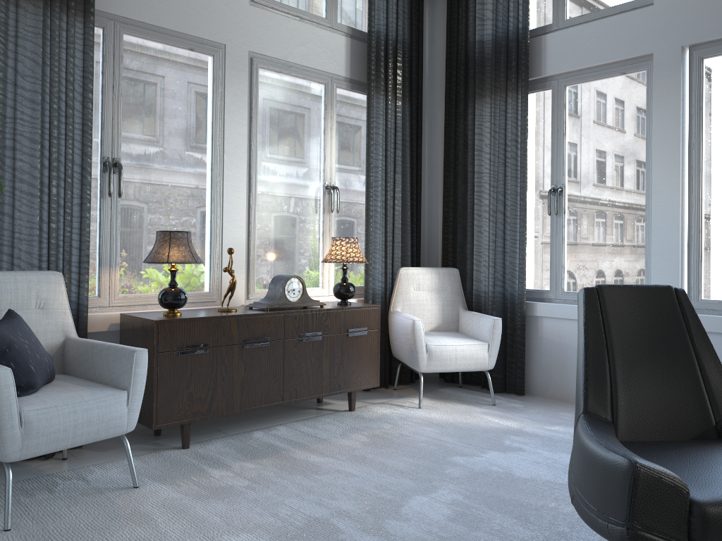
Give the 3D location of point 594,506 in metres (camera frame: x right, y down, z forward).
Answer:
(0.58, 0.65, 1.56)

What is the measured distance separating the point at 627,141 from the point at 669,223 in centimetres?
57

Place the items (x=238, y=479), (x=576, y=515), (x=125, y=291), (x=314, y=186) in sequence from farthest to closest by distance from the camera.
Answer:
(x=314, y=186), (x=125, y=291), (x=238, y=479), (x=576, y=515)

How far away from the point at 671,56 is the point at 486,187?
1342 mm

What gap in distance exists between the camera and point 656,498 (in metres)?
1.43

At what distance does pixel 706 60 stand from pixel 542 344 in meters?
1.91

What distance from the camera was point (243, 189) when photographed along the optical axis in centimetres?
362

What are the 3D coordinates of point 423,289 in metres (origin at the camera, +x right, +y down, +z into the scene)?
(0.42, 0.30, 4.23)

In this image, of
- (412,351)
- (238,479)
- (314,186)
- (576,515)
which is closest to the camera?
(576,515)

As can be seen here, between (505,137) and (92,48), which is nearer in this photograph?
(92,48)

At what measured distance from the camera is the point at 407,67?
4.38m

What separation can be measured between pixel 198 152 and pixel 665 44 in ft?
8.82

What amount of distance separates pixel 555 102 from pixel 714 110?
95 cm

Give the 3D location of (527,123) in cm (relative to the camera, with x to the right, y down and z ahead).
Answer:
(108, -79, 405)

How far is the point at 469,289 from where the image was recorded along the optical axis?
14.3ft

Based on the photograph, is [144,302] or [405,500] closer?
[405,500]

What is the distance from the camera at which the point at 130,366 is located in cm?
240

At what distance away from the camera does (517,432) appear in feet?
10.6

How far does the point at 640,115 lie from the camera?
12.1 feet

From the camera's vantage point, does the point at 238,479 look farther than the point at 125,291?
No

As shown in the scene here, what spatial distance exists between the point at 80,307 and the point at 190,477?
954 millimetres

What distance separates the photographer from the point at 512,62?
4137 millimetres

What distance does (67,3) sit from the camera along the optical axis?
9.33ft
